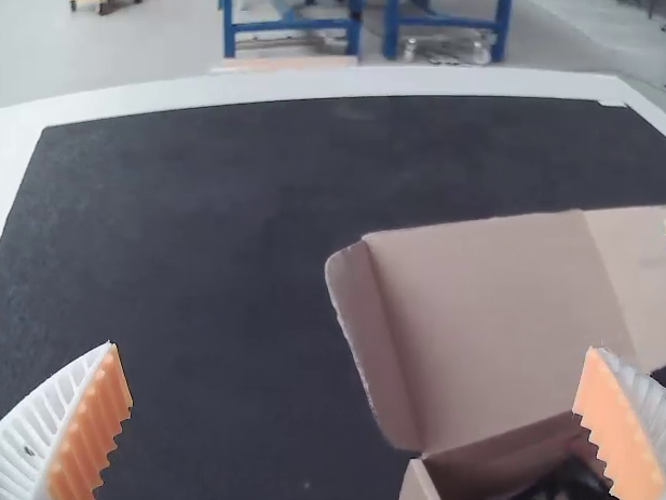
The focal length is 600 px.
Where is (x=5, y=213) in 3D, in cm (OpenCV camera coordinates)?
(-38.9, -4.6, 60.0)

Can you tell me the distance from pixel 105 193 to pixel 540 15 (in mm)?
4668

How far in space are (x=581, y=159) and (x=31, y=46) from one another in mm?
3979

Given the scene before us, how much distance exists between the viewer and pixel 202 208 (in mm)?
612

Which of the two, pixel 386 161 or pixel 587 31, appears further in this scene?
pixel 587 31

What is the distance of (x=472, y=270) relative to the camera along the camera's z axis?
0.341 meters

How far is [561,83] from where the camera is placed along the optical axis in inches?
39.59

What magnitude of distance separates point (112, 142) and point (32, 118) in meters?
0.216

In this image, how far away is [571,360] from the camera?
0.328 m

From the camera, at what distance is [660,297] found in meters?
0.331

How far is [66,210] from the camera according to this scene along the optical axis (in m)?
0.605

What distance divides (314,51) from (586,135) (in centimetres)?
250.2

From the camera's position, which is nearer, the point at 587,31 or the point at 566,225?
the point at 566,225

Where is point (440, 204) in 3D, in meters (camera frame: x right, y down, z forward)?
(0.117, -0.049, 0.638)

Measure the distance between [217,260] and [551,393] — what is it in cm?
33.4

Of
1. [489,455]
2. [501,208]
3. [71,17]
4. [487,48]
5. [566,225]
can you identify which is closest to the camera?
[489,455]

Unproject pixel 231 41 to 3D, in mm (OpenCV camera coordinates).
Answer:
(-552, -1118, 2977)

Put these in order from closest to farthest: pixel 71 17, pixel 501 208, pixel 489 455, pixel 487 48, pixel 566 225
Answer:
pixel 489 455 < pixel 566 225 < pixel 501 208 < pixel 487 48 < pixel 71 17

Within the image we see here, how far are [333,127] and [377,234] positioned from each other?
1.509 ft

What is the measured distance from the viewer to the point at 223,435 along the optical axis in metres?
0.394

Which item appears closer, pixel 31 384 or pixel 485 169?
pixel 31 384

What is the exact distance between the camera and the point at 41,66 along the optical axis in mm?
3155

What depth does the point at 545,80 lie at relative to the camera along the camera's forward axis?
1.006 metres
